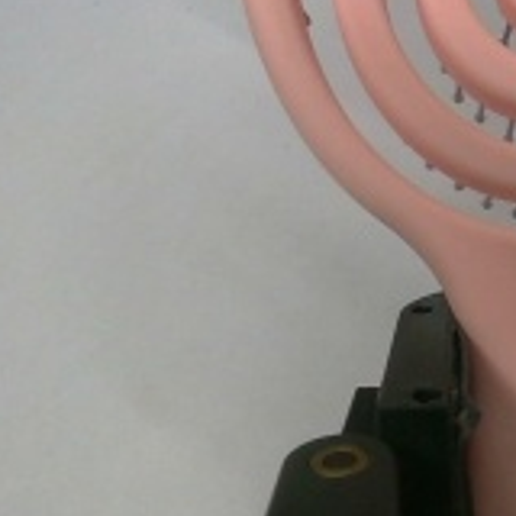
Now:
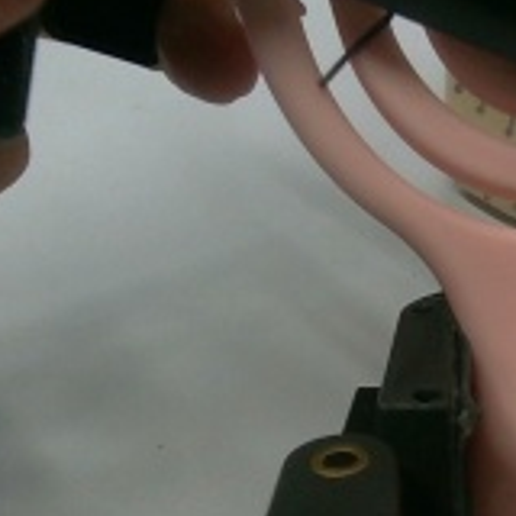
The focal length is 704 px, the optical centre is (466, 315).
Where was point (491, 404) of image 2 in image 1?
moved
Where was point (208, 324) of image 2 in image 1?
out of view
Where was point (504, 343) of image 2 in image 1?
moved
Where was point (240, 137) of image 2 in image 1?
out of view
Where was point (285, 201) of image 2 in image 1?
out of view
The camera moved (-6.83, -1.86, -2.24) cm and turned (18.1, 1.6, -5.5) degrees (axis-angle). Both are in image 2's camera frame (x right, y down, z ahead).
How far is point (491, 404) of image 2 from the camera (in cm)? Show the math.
Match in image 1: it moved, so can't triangulate
Depth by eye ≈ 7.5 cm
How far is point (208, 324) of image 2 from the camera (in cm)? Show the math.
Match in image 1: out of view, so can't triangulate
Depth by eye ≈ 23.7 cm
